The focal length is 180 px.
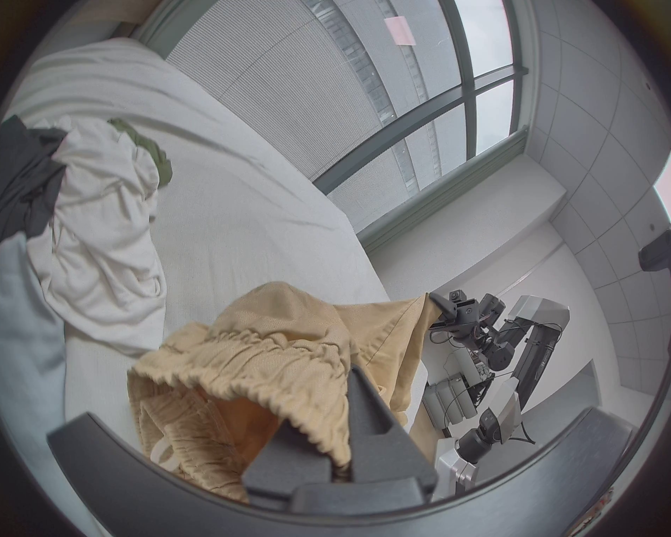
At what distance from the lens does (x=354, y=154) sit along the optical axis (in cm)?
129.6

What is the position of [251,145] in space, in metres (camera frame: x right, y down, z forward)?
(-0.341, -0.500, 0.618)

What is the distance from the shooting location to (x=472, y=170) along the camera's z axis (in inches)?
62.12

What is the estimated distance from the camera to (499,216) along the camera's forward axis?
5.348ft

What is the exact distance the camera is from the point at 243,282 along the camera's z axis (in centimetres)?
27.5

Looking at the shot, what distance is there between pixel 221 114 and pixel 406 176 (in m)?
1.599

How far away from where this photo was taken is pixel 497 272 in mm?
2082

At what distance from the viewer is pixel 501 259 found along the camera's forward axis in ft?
6.810

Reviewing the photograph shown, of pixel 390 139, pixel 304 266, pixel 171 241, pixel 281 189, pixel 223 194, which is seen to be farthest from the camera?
pixel 390 139

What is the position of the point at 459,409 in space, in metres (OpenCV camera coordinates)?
(1.464, 1.668, 1.546)

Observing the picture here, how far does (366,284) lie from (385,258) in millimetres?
1403

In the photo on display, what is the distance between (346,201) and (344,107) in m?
0.796

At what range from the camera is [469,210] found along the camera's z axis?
1808 millimetres

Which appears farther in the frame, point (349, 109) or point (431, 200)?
point (431, 200)

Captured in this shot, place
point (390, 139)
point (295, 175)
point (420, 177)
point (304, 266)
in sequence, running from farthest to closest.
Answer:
1. point (420, 177)
2. point (390, 139)
3. point (295, 175)
4. point (304, 266)

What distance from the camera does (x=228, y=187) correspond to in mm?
359

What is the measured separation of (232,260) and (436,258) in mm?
2104

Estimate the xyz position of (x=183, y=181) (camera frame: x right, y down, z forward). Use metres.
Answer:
(-0.274, -0.157, 0.249)

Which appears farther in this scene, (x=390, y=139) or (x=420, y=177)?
(x=420, y=177)

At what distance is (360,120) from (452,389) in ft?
9.424

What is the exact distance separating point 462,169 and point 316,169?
5.045 feet

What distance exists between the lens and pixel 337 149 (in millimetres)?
1267

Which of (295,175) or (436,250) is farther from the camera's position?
(436,250)
